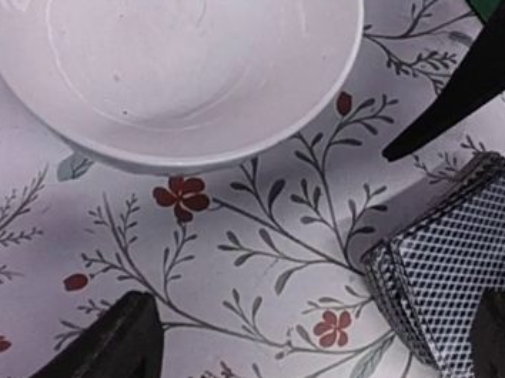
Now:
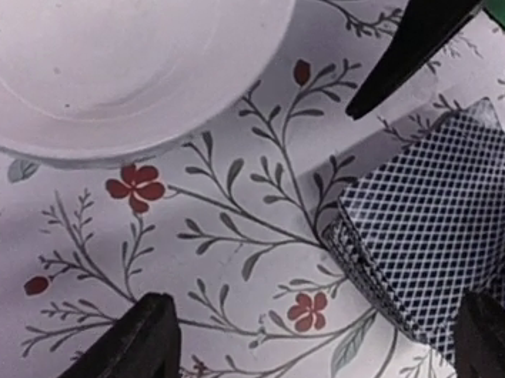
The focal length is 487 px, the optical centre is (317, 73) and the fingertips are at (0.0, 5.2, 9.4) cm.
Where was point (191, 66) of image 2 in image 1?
[249, 92]
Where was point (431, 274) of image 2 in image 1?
[463, 308]
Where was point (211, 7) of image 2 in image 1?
[273, 39]
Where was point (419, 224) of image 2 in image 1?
[457, 266]
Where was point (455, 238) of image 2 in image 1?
[485, 282]
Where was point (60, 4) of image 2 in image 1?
[123, 15]
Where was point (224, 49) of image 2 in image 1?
[283, 81]
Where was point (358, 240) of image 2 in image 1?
[399, 272]
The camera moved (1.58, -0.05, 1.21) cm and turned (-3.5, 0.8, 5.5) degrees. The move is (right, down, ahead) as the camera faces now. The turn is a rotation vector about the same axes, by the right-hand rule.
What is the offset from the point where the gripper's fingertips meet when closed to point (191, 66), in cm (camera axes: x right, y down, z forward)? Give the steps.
Match in image 1: (249, 92)
Lens distortion: small
Corrected for the turn = (249, 92) rotated by (3.5, -0.8, -5.5) degrees = (243, 69)
Disparity in x = 243 - 191 = 52 px
Pixels from centre = 243 - 317 = -74 px
Depth = (focal length * move right - pixels from centre * move ahead) / disparity = (487 * 1.58 - (-74) * 1.21) / 52 = (769.46 - (-89.54)) / 52 = 859 / 52 = 16.5 cm
Right of the camera = (x - centre x) * depth / focal length = (191 - 317) * 16.5 / 487 = -4.3 cm
Down from the camera = (y - centre y) * depth / focal length = (66 - 73) * 16.5 / 487 = -0.2 cm
From the fingertips = (right, down, depth) - fingertips = (-4.3, -0.2, 16.5) - (0.0, 5.2, 9.4) = (-4.3, -5.4, 7.1) cm
Between the fingers? no
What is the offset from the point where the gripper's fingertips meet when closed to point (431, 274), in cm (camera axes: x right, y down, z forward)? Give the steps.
Match in image 1: (463, 308)
Lens distortion: too large to triangulate
Depth by eye ~ 16.2 cm
Right of the camera ~ 4.1 cm
Down from the camera ~ 7.2 cm
From the fingertips = (right, down, depth) - fingertips = (4.1, 7.2, 16.2) - (0.0, 5.2, 9.4) = (4.1, 2.0, 6.8) cm
Between the fingers? no
